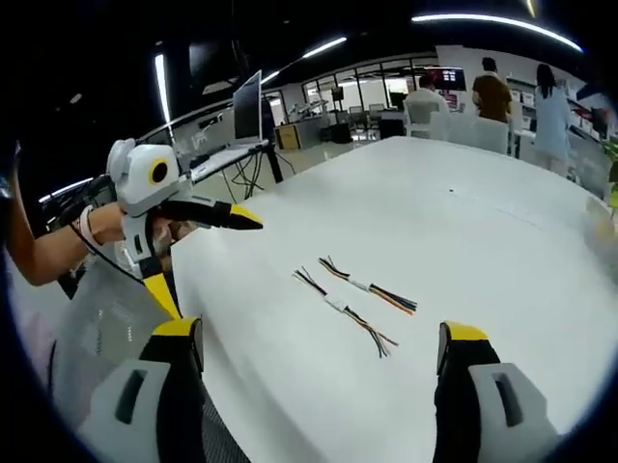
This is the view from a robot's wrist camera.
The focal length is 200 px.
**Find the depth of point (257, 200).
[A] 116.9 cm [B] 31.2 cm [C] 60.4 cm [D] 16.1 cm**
C

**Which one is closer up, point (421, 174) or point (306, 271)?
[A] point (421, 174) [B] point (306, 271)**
B

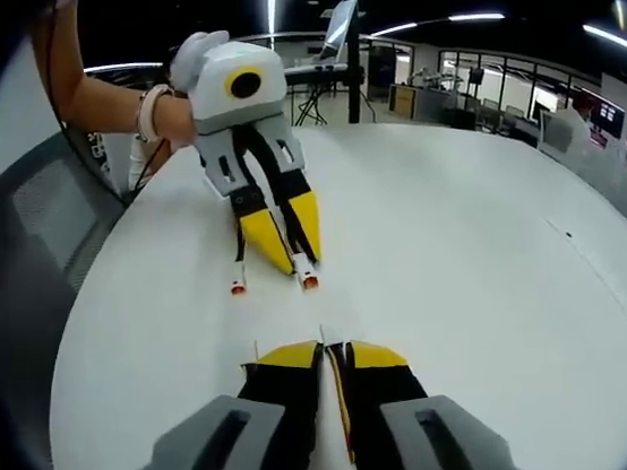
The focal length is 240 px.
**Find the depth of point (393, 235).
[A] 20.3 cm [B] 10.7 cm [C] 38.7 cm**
A

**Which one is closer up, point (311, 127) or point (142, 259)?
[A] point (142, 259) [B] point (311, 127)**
A

